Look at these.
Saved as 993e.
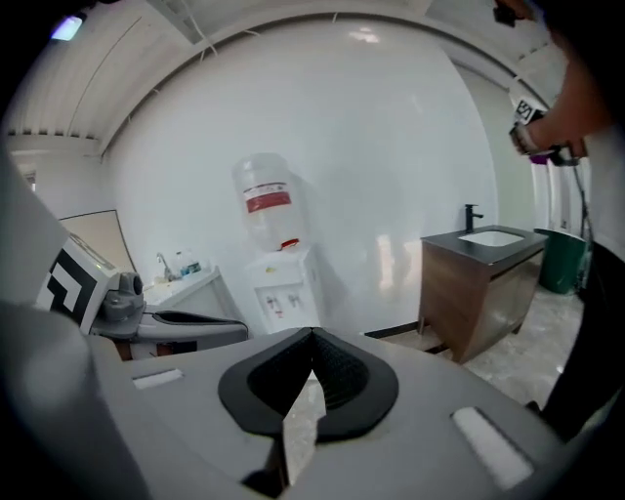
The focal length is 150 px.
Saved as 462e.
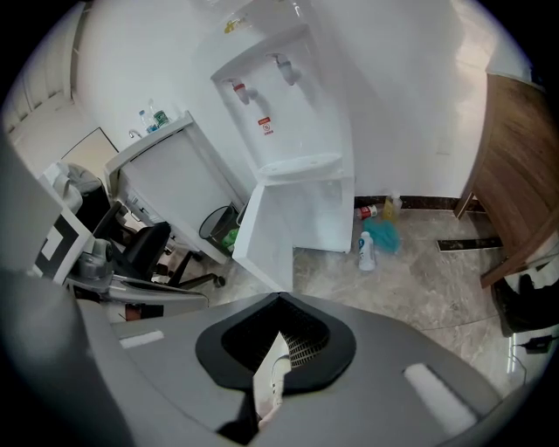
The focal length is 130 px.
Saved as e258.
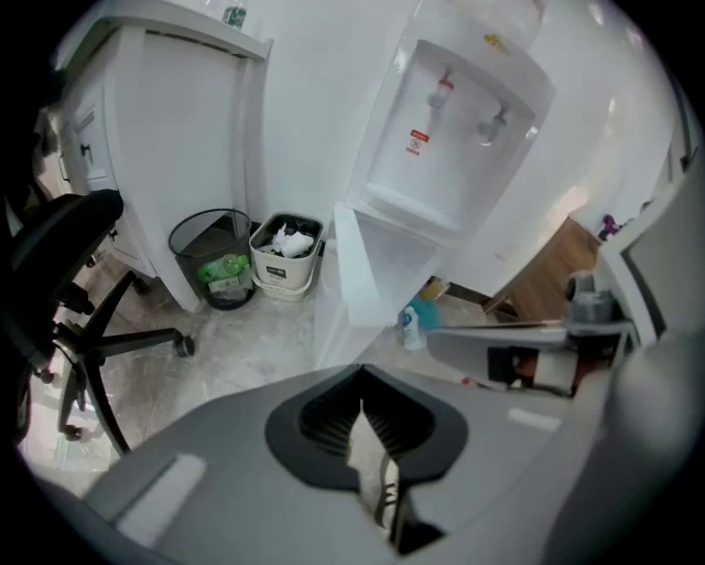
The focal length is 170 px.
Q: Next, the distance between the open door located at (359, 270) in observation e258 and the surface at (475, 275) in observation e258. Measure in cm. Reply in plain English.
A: ~81.9 centimetres
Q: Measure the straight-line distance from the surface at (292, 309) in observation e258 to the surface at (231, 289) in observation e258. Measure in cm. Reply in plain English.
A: I get 21.9 centimetres.
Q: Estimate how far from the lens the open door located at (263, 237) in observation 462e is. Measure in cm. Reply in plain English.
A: I'd estimate 34.1 centimetres.
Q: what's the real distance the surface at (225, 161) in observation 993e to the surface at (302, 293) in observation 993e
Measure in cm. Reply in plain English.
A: Around 87.1 centimetres, point to point.
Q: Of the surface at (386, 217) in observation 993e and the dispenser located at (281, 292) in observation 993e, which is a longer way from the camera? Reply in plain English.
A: I think the surface at (386, 217) in observation 993e.
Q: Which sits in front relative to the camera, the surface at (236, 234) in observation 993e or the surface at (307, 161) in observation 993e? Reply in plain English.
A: The surface at (307, 161) in observation 993e sits closer.
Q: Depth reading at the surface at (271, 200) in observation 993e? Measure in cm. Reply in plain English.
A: It's 55.5 centimetres away.
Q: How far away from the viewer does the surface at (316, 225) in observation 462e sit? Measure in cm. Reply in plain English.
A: The depth is 50.6 centimetres.
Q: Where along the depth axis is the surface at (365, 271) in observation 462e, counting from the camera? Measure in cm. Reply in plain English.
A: The depth is 47.3 centimetres.
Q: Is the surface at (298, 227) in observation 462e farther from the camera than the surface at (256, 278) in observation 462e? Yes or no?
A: no
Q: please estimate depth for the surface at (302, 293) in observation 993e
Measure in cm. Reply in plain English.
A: Approximately 62.2 centimetres.
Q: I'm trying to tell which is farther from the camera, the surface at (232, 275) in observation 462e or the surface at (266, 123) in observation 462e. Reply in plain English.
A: The surface at (232, 275) in observation 462e is deeper.
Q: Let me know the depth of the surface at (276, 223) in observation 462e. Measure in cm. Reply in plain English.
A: Approximately 44.8 centimetres.
